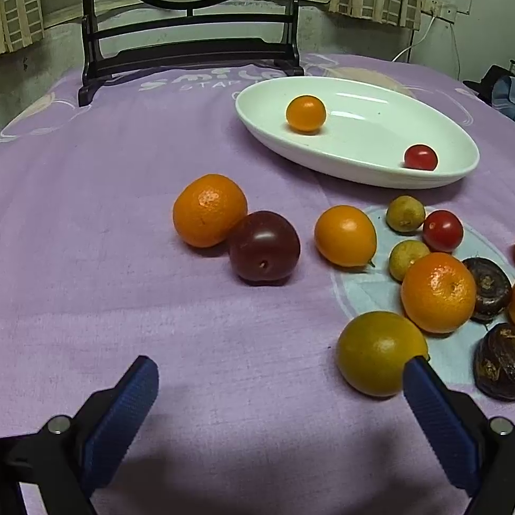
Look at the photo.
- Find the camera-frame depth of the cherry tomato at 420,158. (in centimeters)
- Roughly 25.0 cm
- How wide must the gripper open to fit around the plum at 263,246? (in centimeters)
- Roughly 3.8 cm
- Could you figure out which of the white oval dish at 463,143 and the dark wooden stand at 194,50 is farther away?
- The dark wooden stand
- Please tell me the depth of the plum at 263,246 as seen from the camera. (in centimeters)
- Roughly 16.3 cm
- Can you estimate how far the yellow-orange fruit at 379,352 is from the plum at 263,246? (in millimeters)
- Roughly 77 mm
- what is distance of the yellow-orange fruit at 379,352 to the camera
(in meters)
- Roughly 0.124 m
